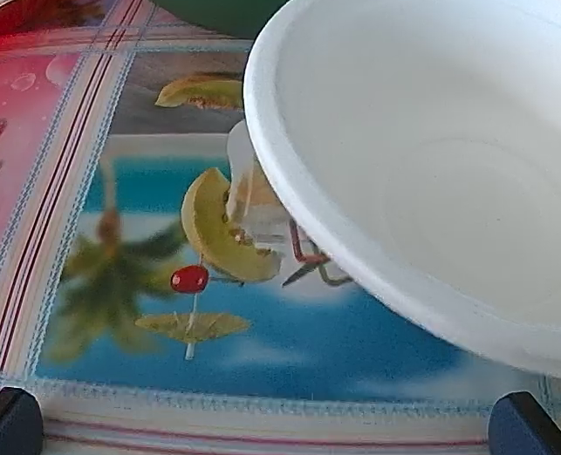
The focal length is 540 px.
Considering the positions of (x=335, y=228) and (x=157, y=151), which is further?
(x=157, y=151)

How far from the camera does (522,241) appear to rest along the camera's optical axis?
0.14 meters

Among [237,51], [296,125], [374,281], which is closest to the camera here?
[374,281]

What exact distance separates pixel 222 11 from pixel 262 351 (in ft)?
0.40

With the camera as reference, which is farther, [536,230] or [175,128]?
[175,128]

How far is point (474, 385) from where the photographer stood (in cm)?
11.6

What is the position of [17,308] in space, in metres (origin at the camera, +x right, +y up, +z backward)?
(-0.067, -0.020, -0.125)

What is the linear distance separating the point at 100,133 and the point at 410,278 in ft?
0.39

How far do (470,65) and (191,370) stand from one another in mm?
120

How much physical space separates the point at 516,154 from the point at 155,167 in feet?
0.36

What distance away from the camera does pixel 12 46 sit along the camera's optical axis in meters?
0.20

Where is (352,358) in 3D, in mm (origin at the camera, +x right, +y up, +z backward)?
(17, -30, -120)

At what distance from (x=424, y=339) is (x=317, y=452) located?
3.8cm

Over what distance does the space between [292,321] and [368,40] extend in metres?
0.08

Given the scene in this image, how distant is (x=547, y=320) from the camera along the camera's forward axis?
0.408 feet

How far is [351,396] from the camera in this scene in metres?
0.11

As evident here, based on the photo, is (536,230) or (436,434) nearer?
(436,434)

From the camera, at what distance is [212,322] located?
125 mm

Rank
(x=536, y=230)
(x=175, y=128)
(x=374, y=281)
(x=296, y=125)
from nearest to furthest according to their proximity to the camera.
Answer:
(x=374, y=281), (x=296, y=125), (x=536, y=230), (x=175, y=128)

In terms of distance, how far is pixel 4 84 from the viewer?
7.07 inches

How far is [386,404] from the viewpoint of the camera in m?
0.11

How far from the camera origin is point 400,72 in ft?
0.48

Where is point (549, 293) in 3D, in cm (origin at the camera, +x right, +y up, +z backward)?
(7.2, -1.7, -13.1)
